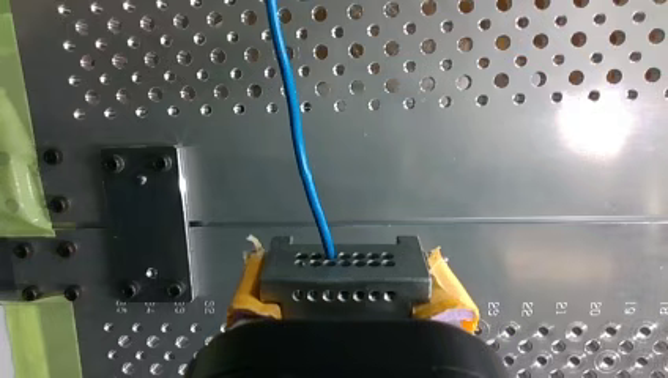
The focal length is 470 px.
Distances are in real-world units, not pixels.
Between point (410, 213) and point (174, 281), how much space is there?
0.510 feet

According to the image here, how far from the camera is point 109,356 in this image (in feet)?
1.06

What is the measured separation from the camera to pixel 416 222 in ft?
0.94

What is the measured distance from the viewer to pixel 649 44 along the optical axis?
0.833 feet

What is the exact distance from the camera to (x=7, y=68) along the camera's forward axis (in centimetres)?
28.8

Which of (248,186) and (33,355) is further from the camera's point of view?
(33,355)

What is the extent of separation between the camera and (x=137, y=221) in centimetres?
29.8

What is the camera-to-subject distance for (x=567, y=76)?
0.857 ft

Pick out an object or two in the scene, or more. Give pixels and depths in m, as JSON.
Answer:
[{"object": "table", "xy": [506, 189], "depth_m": 0.277}]

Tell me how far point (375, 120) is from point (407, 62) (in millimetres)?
36

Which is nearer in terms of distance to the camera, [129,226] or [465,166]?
[465,166]

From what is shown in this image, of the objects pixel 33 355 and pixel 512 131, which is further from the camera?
pixel 33 355

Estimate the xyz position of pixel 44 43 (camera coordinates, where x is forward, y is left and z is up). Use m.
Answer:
(0.284, 0.174, 0.095)

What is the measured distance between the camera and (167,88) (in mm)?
282

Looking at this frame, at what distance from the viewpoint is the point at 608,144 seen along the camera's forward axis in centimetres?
26.7

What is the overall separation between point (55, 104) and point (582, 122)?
12.18 inches

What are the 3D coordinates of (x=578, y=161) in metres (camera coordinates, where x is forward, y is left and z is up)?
(0.270, -0.138, 0.023)

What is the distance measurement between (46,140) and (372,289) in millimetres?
270
